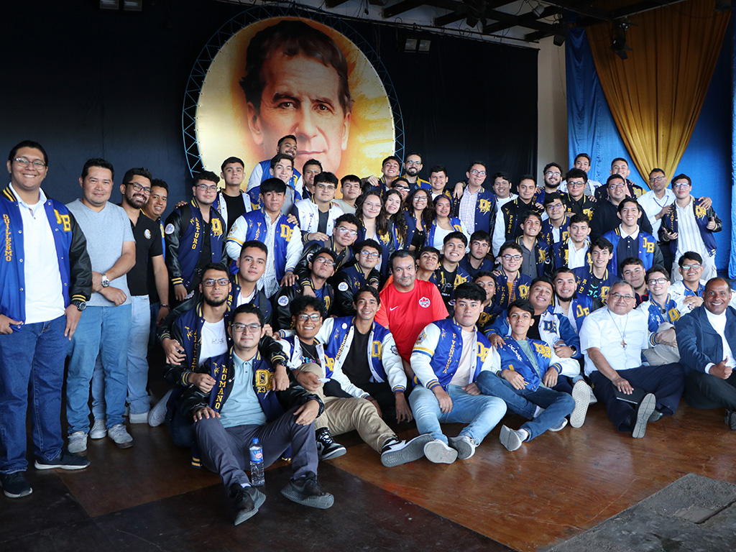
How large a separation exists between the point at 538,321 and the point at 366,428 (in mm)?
1629

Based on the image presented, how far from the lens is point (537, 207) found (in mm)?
6004

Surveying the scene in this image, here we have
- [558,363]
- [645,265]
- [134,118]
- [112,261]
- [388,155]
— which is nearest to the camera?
[112,261]

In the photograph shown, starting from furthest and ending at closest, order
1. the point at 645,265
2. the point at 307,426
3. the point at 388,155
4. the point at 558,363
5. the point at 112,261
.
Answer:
the point at 388,155, the point at 645,265, the point at 558,363, the point at 112,261, the point at 307,426

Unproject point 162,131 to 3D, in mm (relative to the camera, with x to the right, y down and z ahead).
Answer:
(-2415, -1696, 7102)

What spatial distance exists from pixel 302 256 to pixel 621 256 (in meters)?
3.02

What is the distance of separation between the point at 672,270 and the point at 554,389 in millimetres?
3318

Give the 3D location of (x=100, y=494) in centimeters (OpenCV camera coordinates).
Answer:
(-127, 104, 287)

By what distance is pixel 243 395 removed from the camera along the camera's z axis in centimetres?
320

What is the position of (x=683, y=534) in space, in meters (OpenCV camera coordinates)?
(1.27, 1.04, 2.44)

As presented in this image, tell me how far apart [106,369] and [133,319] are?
1.32ft

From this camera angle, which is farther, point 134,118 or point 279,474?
point 134,118

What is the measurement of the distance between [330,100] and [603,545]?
6842 millimetres

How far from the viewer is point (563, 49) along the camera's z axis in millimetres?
10781

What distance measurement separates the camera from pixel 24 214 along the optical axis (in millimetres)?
2885

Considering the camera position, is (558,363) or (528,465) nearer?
(528,465)

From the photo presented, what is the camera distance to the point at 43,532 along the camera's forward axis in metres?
2.52

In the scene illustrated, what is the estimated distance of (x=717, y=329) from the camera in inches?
157

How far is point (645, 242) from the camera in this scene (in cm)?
559

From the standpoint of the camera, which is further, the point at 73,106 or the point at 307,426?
the point at 73,106

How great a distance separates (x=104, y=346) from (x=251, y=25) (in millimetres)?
5179

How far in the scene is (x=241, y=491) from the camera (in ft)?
8.53

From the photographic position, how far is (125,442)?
348cm
